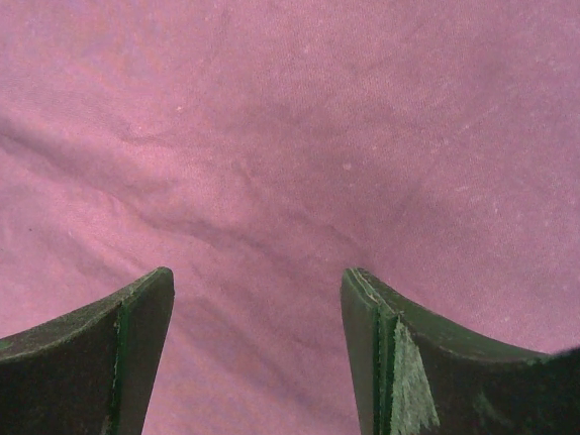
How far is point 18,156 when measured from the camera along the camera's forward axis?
0.776 feet

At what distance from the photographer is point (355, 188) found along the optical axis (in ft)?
0.684

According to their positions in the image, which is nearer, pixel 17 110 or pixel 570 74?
pixel 570 74

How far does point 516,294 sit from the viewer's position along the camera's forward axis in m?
0.202

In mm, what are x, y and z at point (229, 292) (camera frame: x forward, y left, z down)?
(224, 34, 43)

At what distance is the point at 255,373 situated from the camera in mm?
227

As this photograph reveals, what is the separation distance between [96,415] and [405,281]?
0.164 metres

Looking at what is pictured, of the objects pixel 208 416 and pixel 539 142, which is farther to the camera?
pixel 208 416

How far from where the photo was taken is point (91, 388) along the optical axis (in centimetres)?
7.8

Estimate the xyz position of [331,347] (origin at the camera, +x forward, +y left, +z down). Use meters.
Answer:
(0.218, -0.023, 0.072)

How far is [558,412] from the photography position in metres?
0.044

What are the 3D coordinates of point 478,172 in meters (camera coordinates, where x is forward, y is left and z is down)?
(0.199, -0.093, -0.022)

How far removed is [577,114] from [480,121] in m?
0.042

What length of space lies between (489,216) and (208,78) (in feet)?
0.532

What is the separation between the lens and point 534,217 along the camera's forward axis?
197 millimetres

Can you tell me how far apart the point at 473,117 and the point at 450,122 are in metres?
0.011

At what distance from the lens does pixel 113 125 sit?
224mm

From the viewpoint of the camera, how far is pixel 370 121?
20.4 cm

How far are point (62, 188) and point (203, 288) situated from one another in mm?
106

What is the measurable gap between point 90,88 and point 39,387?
207 mm

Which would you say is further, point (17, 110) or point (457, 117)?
point (17, 110)
